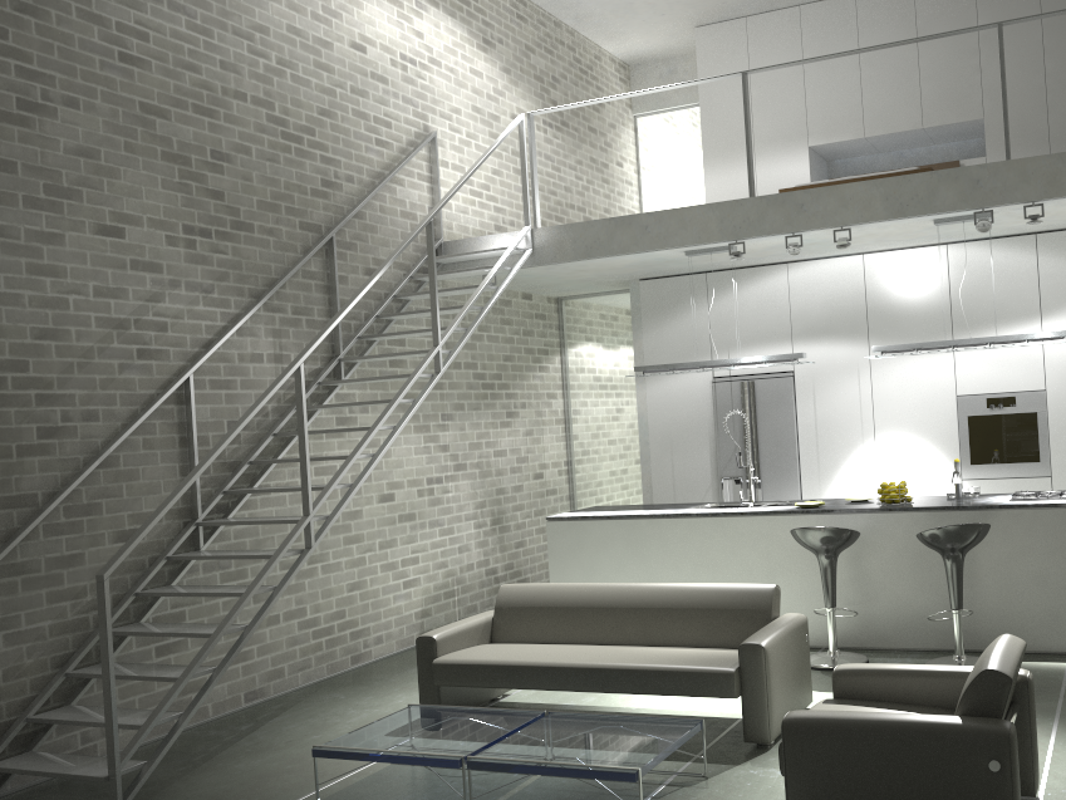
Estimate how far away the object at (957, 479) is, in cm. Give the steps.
Endpoints: (956, 458), (957, 500)
True span ≈ 30.6 cm
Apparent span = √((957 − 956)² + (500 − 458)²) = 42 px
Focal length ≈ 1110 px
Distance from the camera = focal length × true span / apparent span = 1110 × 30.6 / 42 = 808.7 cm
